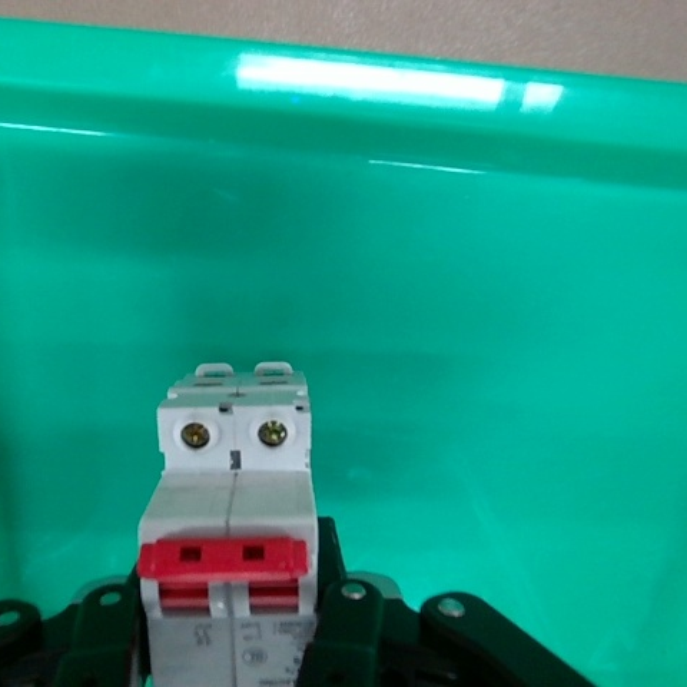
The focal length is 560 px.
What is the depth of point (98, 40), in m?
0.13
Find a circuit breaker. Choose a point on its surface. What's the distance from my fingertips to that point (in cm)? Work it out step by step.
Where the fingertips would meet: pixel (244, 547), depth ≈ 16.4 cm
Circuit breaker: pixel (234, 553), depth ≈ 10.8 cm
Forward = object depth − fingertip depth = 10.8 − 16.4 = -5.6 cm
Right of the fingertips ≈ 0.2 cm
Down from the fingertips ≈ -1.9 cm
Straight-line distance = √(forward² + right² + down²) = √((-5.6)² + 0.2² + (-1.9)²) = 5.9 cm
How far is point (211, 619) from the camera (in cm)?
11.0
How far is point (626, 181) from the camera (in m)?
0.16
